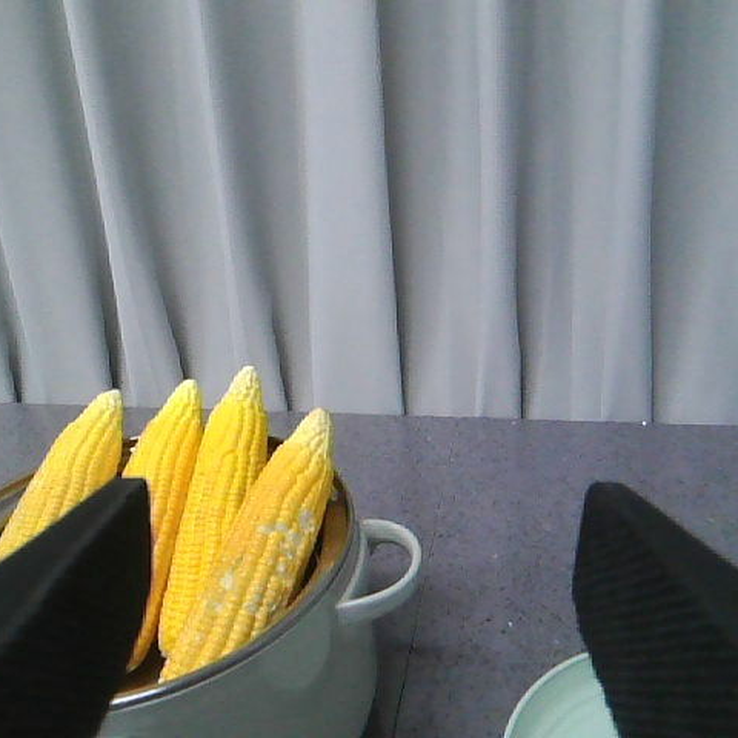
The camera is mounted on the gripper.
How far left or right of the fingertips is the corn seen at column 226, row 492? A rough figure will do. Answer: left by 82 millimeters
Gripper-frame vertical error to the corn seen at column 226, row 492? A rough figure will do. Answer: down by 171 millimeters
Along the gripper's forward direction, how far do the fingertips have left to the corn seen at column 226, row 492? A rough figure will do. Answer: 288 millimeters
